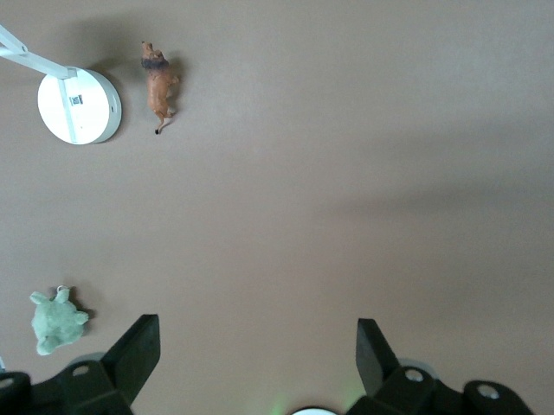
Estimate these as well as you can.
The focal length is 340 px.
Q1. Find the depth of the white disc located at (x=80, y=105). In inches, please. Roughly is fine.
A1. About 21 inches.

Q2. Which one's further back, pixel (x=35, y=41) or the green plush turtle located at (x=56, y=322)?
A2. I think the green plush turtle located at (x=56, y=322).

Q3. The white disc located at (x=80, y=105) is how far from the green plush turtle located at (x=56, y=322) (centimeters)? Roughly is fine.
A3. About 40 centimeters, straight-line.

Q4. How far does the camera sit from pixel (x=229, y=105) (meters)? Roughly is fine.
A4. 0.53 meters.

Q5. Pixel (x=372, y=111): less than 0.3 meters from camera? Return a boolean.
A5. false

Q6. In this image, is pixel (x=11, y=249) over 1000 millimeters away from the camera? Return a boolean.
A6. false

